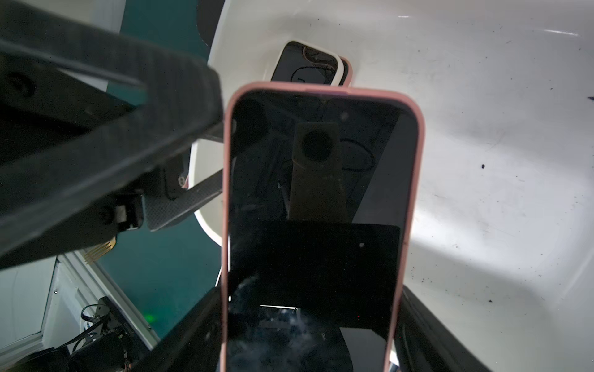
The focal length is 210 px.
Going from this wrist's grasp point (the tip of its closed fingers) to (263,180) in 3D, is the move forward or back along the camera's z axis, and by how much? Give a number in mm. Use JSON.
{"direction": "back", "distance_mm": 18}

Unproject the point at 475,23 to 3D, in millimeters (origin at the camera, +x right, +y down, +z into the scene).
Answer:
(158, -133, 188)

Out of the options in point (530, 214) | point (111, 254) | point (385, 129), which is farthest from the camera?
point (111, 254)

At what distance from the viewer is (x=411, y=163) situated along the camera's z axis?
0.074 metres

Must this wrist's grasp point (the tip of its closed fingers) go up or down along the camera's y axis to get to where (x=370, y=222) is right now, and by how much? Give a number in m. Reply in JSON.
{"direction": "up", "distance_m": 0.037}

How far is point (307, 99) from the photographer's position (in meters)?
0.074

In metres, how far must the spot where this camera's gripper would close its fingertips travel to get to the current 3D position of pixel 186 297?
0.333

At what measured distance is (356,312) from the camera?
8.0 centimetres

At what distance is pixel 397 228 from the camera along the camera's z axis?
77mm

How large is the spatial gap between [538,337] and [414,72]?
9.17 inches

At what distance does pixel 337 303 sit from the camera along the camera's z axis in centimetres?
8.0

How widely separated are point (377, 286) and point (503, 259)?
0.585 feet

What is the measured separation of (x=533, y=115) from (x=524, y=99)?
1.5cm

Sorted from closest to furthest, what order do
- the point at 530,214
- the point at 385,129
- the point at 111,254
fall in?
1. the point at 385,129
2. the point at 530,214
3. the point at 111,254

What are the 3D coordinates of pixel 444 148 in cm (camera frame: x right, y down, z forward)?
(13.5, -2.9, 19.8)

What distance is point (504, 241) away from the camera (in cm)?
17.9

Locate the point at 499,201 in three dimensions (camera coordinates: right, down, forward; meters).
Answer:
(0.172, 0.017, 0.181)

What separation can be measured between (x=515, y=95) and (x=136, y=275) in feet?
1.933

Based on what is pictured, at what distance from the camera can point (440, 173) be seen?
0.652ft

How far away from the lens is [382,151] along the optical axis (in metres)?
0.075

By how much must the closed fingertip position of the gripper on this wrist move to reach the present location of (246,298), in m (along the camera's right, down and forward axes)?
(-0.022, -0.009, -0.015)

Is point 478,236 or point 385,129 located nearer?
point 385,129

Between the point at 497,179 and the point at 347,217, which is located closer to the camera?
the point at 347,217

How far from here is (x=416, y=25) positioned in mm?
207

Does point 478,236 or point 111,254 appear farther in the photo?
point 111,254

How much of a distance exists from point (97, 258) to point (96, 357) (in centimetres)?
18.4

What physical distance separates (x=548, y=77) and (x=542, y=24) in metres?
0.041
